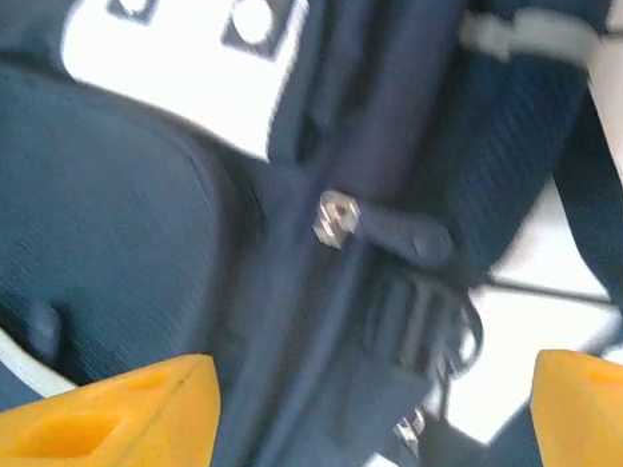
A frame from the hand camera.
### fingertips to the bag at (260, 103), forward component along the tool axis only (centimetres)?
9.6 cm along the approach axis.

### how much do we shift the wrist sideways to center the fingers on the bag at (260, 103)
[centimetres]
Just about 3.5 cm left.

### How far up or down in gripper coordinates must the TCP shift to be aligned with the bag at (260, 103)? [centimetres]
Move the gripper 2.0 cm up.

